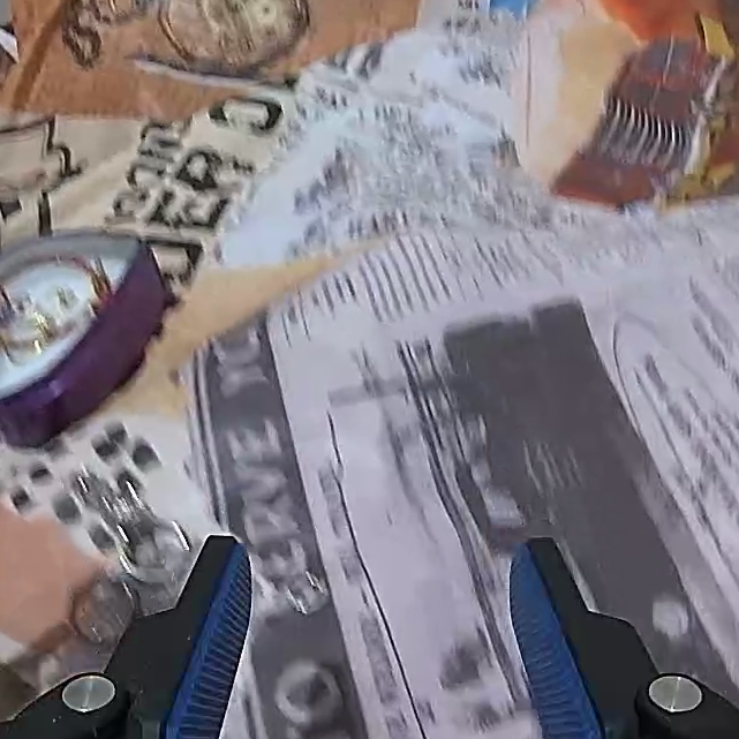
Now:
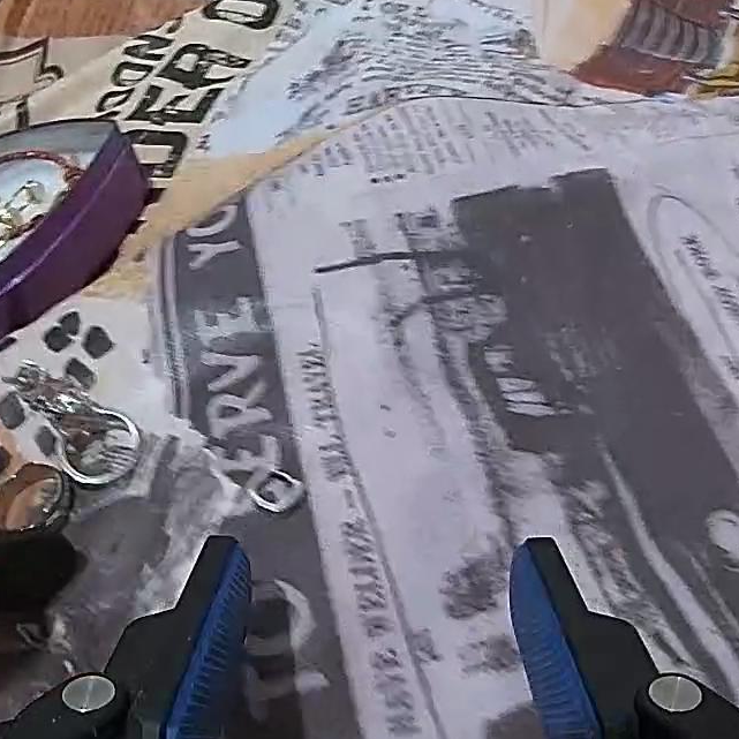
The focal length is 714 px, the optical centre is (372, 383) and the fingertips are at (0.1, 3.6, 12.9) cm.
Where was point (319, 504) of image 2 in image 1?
[340, 600]
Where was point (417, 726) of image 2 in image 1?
out of view
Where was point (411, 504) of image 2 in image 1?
[412, 600]
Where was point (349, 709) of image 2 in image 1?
out of view
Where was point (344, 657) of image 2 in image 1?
[365, 722]
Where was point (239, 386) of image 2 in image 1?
[268, 499]
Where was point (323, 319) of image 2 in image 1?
[337, 445]
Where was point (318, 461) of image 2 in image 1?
[338, 565]
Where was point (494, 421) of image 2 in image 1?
[478, 530]
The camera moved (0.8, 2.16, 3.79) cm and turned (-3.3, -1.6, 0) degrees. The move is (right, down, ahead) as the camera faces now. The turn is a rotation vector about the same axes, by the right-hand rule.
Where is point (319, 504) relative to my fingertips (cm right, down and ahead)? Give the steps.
Same point in image 1: (340, 600)
Lens distortion: too large to triangulate
Estimated depth ≈ 14.7 cm
Right of the camera = (x − centre x) × depth / focal length = (319 − 372) × 14.7 / 714 = -1.1 cm
Down from the camera = (y − centre y) × depth / focal length = (504 − 383) × 14.7 / 714 = 2.5 cm
Offset = (right, down, depth) − fingertips = (-1.1, 2.5, 14.7) − (0.1, 3.6, 12.9) = (-1.2, -1.1, 1.8) cm
Between the fingers? no
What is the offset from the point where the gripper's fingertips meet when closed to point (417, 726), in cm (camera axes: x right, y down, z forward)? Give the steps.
Same point in image 1: out of view, so can't triangulate
Estimated depth ≈ 11.4 cm
Right of the camera ≈ 0.8 cm
Down from the camera ≈ 6.0 cm
Offset = (right, down, depth) − fingertips = (0.8, 6.0, 11.4) − (0.1, 3.6, 12.9) = (0.7, 2.4, -1.5) cm
Between the fingers? no
